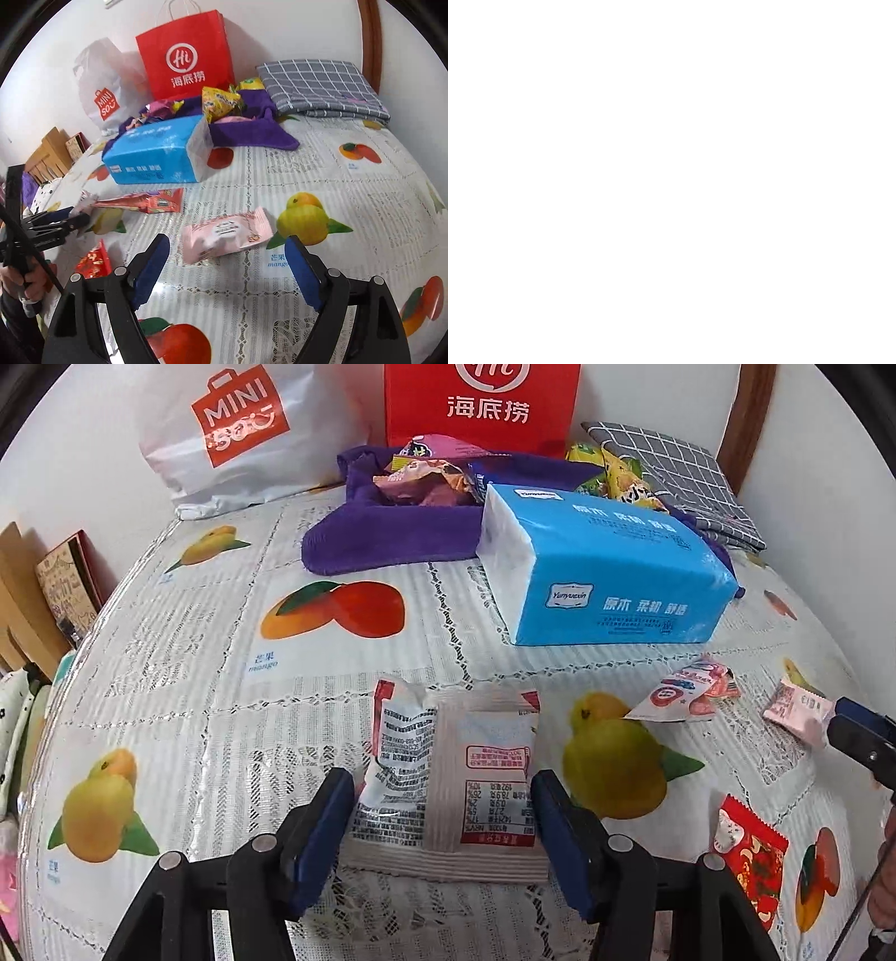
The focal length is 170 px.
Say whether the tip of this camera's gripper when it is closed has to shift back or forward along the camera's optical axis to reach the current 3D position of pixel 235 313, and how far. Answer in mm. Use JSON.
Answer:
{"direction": "back", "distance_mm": 23}

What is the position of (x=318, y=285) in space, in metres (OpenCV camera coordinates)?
(0.041, 0.043, 0.061)

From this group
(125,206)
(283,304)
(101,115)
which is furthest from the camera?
(101,115)

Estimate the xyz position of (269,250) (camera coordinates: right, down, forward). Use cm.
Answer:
(3.6, 5.2, 13.9)

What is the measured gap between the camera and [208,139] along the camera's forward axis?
24.8cm

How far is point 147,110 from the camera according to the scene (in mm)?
359

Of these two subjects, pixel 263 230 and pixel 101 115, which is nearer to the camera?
pixel 263 230

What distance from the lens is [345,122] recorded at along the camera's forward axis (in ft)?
0.92

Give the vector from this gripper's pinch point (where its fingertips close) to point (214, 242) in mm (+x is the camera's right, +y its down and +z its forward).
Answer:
(-13, 7, 10)

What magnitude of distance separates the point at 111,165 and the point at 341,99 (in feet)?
1.57

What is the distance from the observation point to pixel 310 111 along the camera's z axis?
0.981 ft

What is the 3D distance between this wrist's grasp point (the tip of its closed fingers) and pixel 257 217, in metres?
0.04

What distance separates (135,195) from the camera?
17.8cm

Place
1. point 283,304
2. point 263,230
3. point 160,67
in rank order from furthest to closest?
point 160,67
point 263,230
point 283,304

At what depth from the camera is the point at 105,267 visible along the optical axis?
0.13 meters

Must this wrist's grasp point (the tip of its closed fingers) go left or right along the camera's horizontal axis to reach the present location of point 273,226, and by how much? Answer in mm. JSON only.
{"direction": "right", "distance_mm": 42}

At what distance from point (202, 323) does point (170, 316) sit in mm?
28

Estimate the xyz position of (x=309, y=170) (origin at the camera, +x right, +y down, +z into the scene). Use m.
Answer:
(0.104, -0.025, 0.200)

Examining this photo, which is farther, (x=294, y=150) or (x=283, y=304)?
(x=294, y=150)

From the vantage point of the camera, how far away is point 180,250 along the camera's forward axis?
0.15m

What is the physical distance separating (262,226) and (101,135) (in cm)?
65.1

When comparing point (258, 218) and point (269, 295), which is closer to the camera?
point (269, 295)

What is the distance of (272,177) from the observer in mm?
204

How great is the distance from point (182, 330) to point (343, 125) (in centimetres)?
40.1

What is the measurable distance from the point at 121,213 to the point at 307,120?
362 mm

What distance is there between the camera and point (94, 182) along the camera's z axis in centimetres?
27.4

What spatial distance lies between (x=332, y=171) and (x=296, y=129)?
0.12 m
